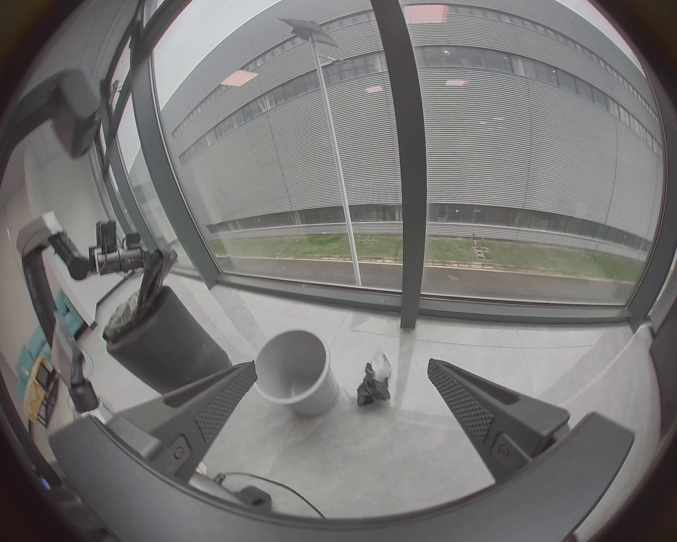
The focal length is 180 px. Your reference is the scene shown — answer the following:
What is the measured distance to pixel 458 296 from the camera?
0.73m

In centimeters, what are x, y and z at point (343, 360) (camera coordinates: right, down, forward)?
(1.9, 34.4, 67.4)

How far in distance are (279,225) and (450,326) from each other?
91.5 cm

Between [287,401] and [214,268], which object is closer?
[287,401]

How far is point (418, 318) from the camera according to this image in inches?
29.91

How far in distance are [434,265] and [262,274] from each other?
3.314ft

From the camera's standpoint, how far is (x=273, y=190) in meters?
0.77

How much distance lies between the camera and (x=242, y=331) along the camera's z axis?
886 millimetres

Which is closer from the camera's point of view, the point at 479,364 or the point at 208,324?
the point at 479,364

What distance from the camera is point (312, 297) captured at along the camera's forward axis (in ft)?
3.17

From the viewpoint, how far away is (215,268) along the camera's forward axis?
1.34 meters

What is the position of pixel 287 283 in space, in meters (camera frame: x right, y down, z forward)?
(-0.307, 0.070, 1.084)

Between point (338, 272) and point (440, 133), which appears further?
point (338, 272)

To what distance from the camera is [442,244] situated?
2.105 feet

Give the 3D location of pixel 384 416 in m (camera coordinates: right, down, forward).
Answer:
(0.146, 0.452, 0.476)

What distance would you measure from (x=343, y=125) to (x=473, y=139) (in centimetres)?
41.7

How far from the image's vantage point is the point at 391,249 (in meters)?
0.74

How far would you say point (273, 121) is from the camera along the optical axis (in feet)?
1.89

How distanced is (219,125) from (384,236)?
956mm

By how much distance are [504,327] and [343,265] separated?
2.560 feet

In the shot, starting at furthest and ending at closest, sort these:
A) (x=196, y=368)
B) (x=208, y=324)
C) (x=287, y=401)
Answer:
1. (x=208, y=324)
2. (x=196, y=368)
3. (x=287, y=401)

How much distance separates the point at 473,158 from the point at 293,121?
632 millimetres

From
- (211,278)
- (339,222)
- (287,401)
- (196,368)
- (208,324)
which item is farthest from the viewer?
(211,278)
